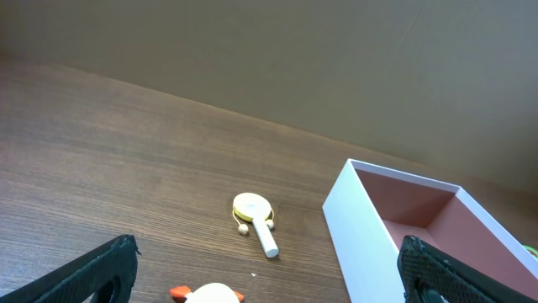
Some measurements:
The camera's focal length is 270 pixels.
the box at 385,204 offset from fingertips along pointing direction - 25.9 centimetres
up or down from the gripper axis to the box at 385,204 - down
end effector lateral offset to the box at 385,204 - 17.1 centimetres to the right
